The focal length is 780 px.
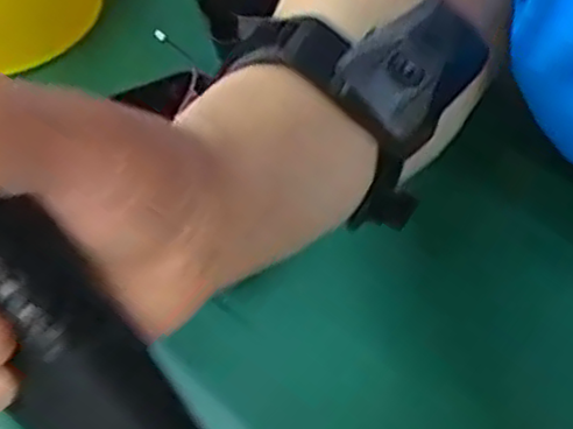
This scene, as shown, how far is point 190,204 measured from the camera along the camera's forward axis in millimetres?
193

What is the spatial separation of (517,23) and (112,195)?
0.180 metres

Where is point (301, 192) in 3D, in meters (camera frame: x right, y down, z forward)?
(0.005, -0.007, 0.241)

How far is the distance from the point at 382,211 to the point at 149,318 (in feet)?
0.365

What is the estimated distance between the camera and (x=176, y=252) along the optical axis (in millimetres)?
199

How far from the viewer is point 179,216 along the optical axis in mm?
192

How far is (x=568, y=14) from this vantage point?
25.2cm

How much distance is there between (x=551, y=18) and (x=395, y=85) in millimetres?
72

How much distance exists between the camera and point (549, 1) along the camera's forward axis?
0.260 m

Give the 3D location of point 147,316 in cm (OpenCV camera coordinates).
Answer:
(-3.5, 2.6, 20.7)

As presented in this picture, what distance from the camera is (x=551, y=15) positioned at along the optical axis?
26.1 centimetres

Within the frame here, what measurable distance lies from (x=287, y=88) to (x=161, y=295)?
0.082 meters

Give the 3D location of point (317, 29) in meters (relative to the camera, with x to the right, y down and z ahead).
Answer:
(0.011, -0.064, 0.273)

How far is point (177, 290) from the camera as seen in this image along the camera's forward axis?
208 millimetres

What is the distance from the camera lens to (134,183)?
0.176 metres

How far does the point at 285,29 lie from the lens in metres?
0.269

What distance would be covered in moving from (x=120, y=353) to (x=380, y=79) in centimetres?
10.8
